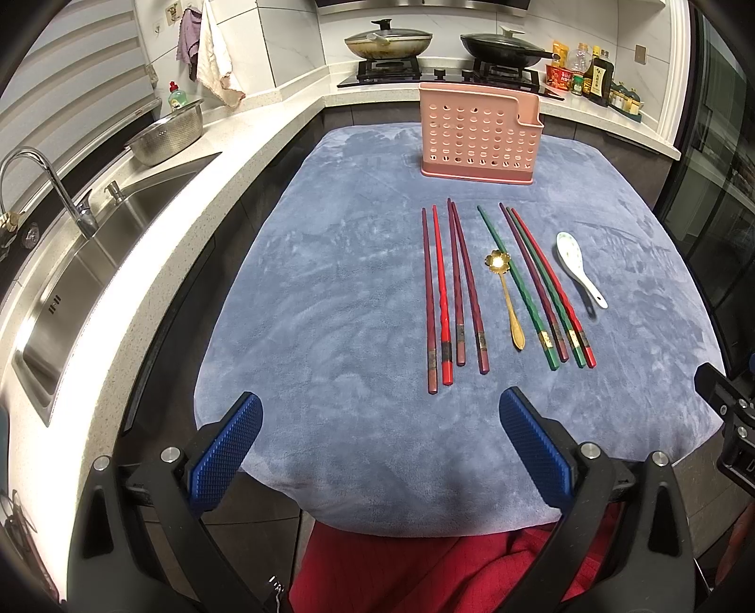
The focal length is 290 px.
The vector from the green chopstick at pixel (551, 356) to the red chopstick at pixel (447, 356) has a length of 101 millimetres.
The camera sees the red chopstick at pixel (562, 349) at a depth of 233 millimetres.
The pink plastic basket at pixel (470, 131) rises 146 millimetres from the table.
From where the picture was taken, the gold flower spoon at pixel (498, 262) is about 297 millimetres away.
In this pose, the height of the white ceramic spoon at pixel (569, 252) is 18 millimetres.
